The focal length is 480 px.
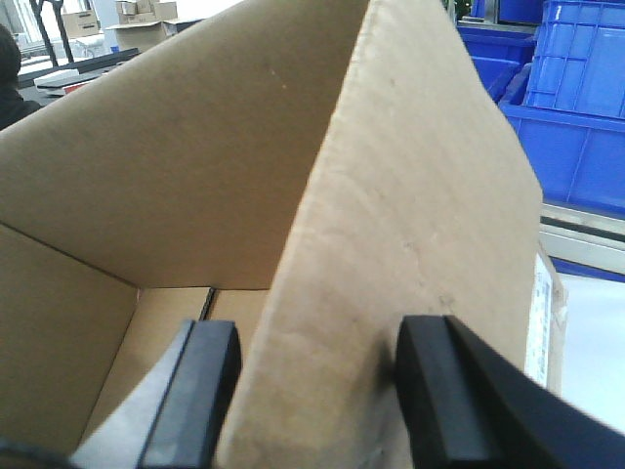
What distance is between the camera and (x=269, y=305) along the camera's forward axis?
8.5cm

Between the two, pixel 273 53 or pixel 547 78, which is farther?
pixel 547 78

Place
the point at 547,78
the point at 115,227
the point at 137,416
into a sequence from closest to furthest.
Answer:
the point at 137,416 < the point at 115,227 < the point at 547,78

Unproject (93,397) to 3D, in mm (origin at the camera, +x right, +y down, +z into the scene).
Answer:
(-183, 150, 410)

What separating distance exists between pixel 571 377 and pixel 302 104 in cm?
56.8

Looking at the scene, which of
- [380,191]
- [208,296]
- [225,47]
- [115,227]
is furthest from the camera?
[208,296]

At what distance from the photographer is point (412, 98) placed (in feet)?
0.430

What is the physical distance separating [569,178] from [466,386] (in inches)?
31.50

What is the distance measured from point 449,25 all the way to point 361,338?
110 mm

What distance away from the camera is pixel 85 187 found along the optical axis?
0.306m

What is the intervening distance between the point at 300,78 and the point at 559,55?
651mm

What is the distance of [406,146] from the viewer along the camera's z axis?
0.409 feet

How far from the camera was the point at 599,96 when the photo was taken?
2.321ft

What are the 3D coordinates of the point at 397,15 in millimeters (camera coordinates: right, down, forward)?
(22, -53, 128)

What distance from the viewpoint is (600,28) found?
67.2 centimetres

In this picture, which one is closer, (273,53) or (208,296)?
(273,53)

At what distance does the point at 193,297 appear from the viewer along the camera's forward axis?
0.436 m

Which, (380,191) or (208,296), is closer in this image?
(380,191)

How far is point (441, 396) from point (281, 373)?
27 mm

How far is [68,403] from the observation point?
0.390 m

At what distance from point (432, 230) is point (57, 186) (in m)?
0.266

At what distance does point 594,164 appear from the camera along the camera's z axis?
75.6 cm

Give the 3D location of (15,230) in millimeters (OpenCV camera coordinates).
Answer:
(-222, 9, 367)
